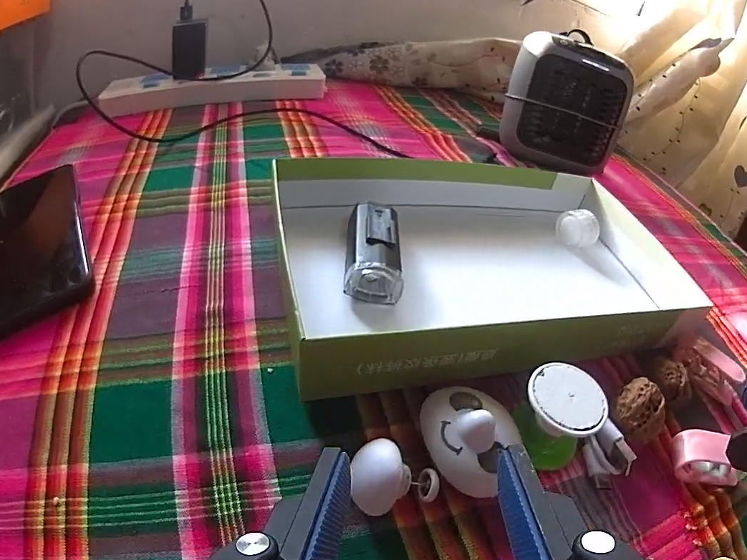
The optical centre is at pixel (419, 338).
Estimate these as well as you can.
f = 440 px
Please state where the small white jar is relative to the camera as three numbers (x, y, z) in centimeters, using axes x right, y down, z forward.
10.6, -8.1, 28.1

In centimeters, what is the displacement from the camera's optical center to the white knob? Use the axes x right, y down, z forward.
-1.4, 4.4, 13.4

Compute the position of the black flashlight relative to the camera in centimeters. Axis convention: x right, y down, z forward.
-2.4, -4.6, 20.8

